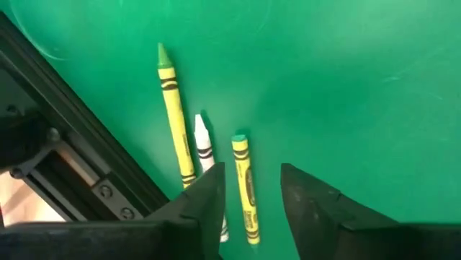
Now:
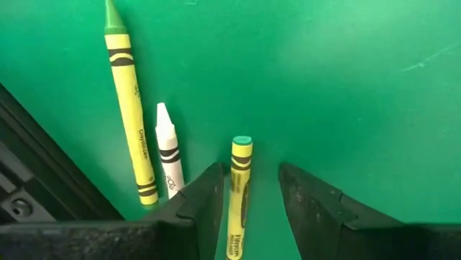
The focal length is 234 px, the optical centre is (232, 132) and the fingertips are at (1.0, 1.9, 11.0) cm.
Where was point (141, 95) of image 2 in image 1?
[183, 110]
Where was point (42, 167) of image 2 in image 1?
[116, 163]
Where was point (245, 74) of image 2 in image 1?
[259, 89]
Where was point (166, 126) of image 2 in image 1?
[202, 131]
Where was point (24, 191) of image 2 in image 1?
[107, 179]
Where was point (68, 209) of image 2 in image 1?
[134, 193]
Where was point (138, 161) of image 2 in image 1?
[182, 158]
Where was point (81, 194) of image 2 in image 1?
[141, 183]
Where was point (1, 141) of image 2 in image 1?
[90, 145]
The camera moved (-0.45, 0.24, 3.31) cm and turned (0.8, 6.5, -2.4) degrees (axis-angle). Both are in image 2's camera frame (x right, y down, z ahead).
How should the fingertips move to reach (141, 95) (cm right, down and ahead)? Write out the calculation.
Same point in image 1: (183, 110)
Lens distortion: small
Corrected for the turn = (183, 110) rotated by (-0.8, -6.5, 2.4) degrees = (156, 110)
Shift in x = 156 - 141 = 15 px
Pixels from centre = 156 - 232 = -76 px
Depth = (focal length · move right - pixels from centre · move ahead) / shift = (234 · (-0.45) - (-76) · 3.31) / 15 = (-105.3 - (-251.56)) / 15 = 146.26 / 15 = 9.8 cm
Right of the camera = (x - centre x) · depth / focal length = (141 - 232) · 9.8 / 234 = -3.8 cm
Down from the camera = (y - centre y) · depth / focal length = (95 - 132) · 9.8 / 234 = -1.5 cm
From the fingertips = (right, down, depth) - fingertips = (-3.8, -1.5, 9.8) - (1.0, 1.9, 11.0) = (-4.8, -3.4, -1.2) cm
Is that point where the fingertips would close? no
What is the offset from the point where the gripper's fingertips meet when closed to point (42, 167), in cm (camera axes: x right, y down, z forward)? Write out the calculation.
Same point in image 1: (116, 163)
Lens distortion: small
Corrected for the turn = (116, 163) rotated by (-0.8, -6.5, 2.4) degrees = (79, 163)
Shift in x = 79 - 42 = 37 px
Pixels from centre = 79 - 232 = -153 px
Depth = (focal length · move right - pixels from centre · move ahead) / shift = (234 · (-0.45) - (-153) · 3.31) / 37 = (-105.3 - (-506.43)) / 37 = 401.13 / 37 = 10.8 cm
Right of the camera = (x - centre x) · depth / focal length = (42 - 232) · 10.8 / 234 = -8.8 cm
Down from the camera = (y - centre y) · depth / focal length = (167 - 132) · 10.8 / 234 = 1.6 cm
From the fingertips = (right, down, depth) - fingertips = (-8.8, 1.6, 10.8) - (1.0, 1.9, 11.0) = (-9.8, -0.3, -0.2) cm
Is that point where the fingertips would close? no
